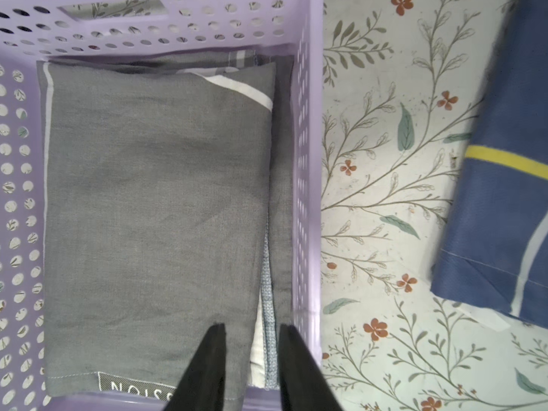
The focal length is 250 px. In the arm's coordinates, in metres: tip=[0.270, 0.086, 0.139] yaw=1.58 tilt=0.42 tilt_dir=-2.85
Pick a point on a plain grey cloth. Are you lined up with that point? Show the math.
Plain grey cloth: pixel (155, 207)
Spot straight below the gripper: (275, 249)
Offset right in the image ≈ -0.088 m
Offset up in the image ≈ 0.036 m
Image right, in the arm's axes = (cos(yaw), sin(yaw)) = (cos(1.58), sin(1.58)) = (-0.009, 1.000)
Image up, in the arm's axes = (-sin(yaw), cos(yaw)) = (-1.000, -0.009)
Move = offset right × image right + offset up × image up = -0.088 × (-0.009, 1.000) + 0.036 × (-1.000, -0.009) = (-0.035, -0.088) m
Goal = tip + move = (0.270, 0.086) + (-0.035, -0.088) = (0.235, -0.002) m
Length of the move = √((-0.035)² + (-0.088)²) = 0.095 m
Lined up (within 0.02 m)? 0.095 ≥ 0.02, so no
